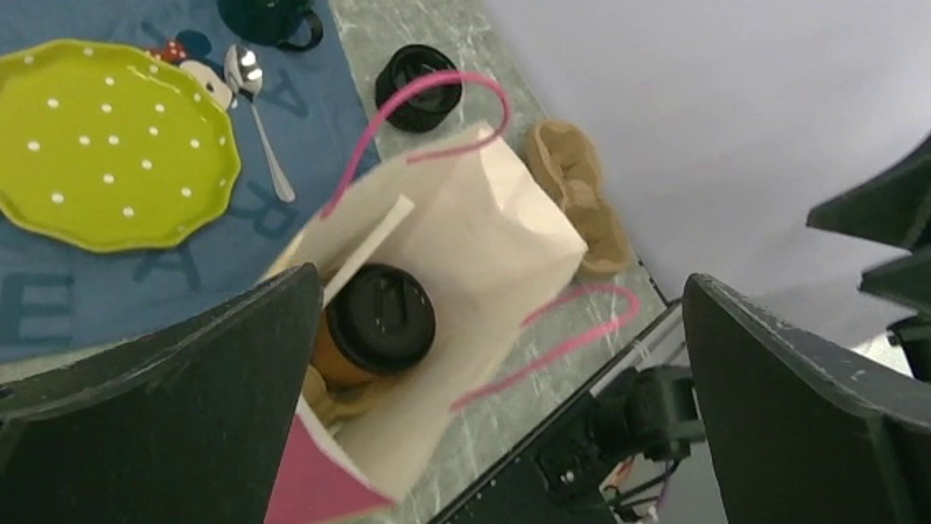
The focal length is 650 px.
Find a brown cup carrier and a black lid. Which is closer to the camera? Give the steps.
Brown cup carrier: at (562, 154), depth ≈ 86.8 cm
Black lid: at (383, 317), depth ≈ 48.6 cm
Compare the depths: 48.6 < 86.8
Closer: black lid
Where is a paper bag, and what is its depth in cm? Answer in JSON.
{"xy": [481, 236], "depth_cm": 47.2}
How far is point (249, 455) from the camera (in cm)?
11.2
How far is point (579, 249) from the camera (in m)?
0.433
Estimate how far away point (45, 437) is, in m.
0.065
